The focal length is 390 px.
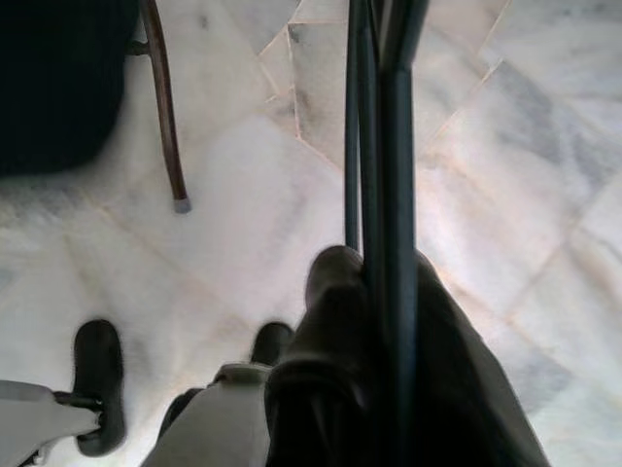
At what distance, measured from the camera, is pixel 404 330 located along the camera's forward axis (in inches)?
2.37

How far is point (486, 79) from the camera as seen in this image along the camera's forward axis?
2.203 ft

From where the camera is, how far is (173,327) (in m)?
0.595

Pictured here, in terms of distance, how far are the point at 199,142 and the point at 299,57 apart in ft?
0.717

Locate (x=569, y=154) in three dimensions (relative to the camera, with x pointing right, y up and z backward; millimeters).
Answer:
(436, 128, -662)

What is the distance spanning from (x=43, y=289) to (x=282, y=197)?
38.9 cm

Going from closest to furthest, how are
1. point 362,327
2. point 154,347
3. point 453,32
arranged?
point 362,327, point 154,347, point 453,32

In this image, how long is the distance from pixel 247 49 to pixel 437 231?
1.424 ft

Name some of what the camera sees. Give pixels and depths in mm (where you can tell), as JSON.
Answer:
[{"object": "tiled floor", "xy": [244, 165], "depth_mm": 630}, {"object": "hanger", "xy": [384, 146]}]

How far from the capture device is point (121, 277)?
1.968ft

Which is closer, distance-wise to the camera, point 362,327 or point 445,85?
point 362,327

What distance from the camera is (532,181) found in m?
0.653

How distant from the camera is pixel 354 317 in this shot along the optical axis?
0.066 m

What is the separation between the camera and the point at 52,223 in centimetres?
60.3

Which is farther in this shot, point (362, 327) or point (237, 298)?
point (237, 298)

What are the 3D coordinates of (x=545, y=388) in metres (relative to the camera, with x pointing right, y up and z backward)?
(0.367, -0.249, -0.614)

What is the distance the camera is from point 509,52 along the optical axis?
2.234 ft

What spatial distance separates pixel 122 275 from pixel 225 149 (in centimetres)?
25.3
